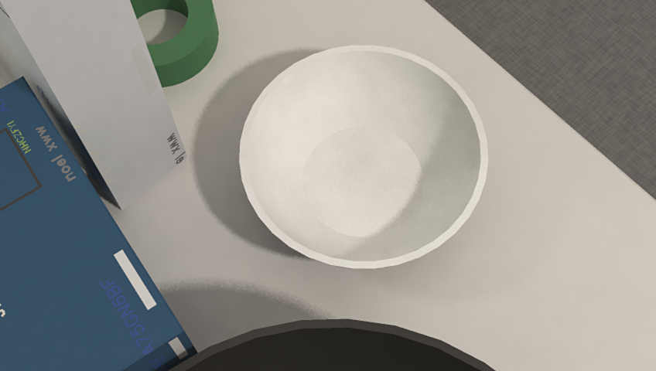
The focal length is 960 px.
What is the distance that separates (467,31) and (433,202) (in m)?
1.085

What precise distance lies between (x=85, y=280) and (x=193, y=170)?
119 millimetres

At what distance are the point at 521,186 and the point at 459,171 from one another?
0.111 feet

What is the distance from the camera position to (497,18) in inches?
57.48

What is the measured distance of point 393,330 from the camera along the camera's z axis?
12.61 inches

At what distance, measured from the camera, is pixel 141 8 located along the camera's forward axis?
1.495ft

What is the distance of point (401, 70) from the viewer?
41.4 cm

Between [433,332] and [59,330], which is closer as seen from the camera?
[59,330]

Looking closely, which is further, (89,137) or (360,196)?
(360,196)

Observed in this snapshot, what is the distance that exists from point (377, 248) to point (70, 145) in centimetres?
13.5

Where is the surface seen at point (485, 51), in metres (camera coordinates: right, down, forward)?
(0.237, -0.202, 1.437)

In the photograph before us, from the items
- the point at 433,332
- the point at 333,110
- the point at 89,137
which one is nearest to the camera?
the point at 89,137

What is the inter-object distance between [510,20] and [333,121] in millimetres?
1091

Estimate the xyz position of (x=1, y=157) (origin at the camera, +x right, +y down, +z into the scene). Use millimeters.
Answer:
(-114, -10, 334)

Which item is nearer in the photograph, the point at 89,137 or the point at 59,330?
the point at 59,330

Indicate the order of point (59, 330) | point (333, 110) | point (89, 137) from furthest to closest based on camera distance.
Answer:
1. point (333, 110)
2. point (89, 137)
3. point (59, 330)

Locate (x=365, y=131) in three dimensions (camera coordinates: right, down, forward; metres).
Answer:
(0.017, -0.024, 0.427)

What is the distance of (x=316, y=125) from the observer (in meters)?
0.425

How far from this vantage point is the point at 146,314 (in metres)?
0.310

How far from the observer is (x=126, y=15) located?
0.322 meters

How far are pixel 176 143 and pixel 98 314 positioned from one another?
0.118 m

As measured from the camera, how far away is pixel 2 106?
1.124 ft

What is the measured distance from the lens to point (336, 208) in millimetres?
413
